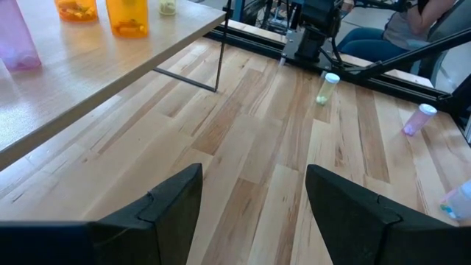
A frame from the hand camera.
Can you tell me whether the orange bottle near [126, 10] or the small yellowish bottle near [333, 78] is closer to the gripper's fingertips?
the orange bottle
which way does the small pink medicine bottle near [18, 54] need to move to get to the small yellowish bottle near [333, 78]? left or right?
right
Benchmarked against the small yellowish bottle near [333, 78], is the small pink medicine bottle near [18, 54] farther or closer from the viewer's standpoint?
closer
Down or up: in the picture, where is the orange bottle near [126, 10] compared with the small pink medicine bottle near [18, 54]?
up
